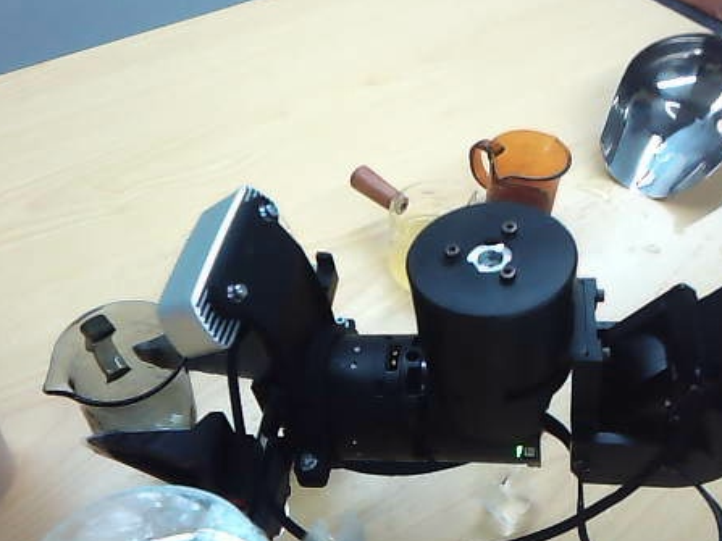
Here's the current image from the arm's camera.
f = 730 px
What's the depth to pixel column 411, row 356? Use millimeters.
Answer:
It's roughly 314 millimeters from the lens.
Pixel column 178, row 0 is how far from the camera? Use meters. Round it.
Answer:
1.91 meters or so.
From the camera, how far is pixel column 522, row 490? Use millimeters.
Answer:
It's roughly 403 millimeters from the lens.
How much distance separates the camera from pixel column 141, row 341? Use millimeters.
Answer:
It's about 367 millimeters away.
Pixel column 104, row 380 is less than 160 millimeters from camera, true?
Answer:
no
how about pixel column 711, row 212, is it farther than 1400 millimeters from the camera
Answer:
no
